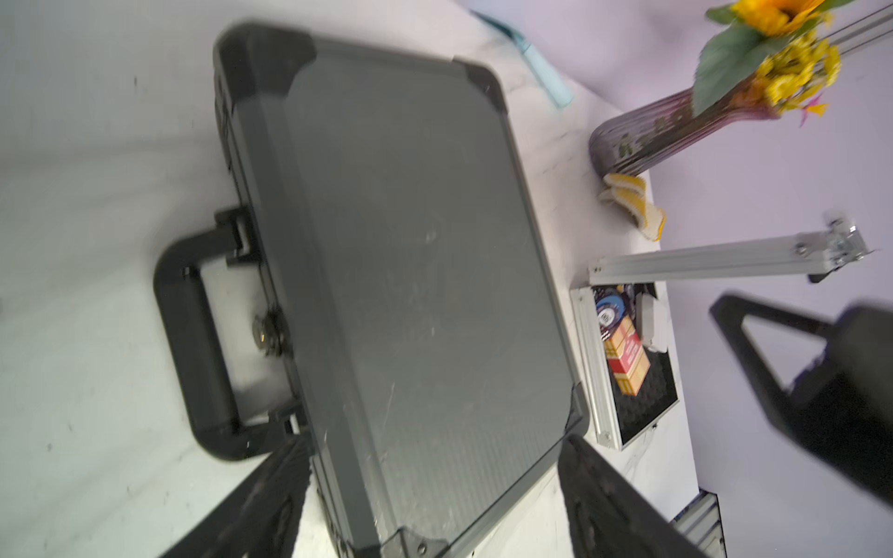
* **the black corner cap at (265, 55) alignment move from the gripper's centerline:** Left by 91 mm / up by 110 mm
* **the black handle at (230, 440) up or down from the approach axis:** Down
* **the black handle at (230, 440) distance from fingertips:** 178 mm
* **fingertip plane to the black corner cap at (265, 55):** 130 mm
